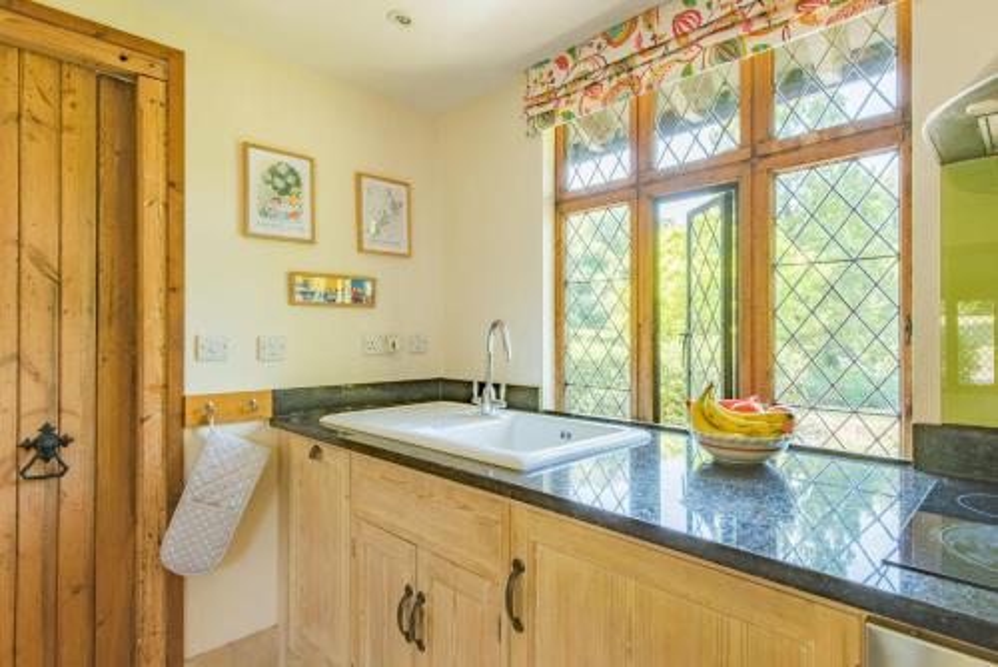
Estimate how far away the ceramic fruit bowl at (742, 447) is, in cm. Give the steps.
Edge pixels: (695, 438), (789, 442)
Physical size ≈ 21.3 cm
Size in the image = sqrt((789 - 695)^2 + (442 - 438)^2) = 94 px
Focal length ≈ 540 px
Distance from the camera = focal length * physical size / size in the image = 540 * 21.3 / 94 = 122.4 cm
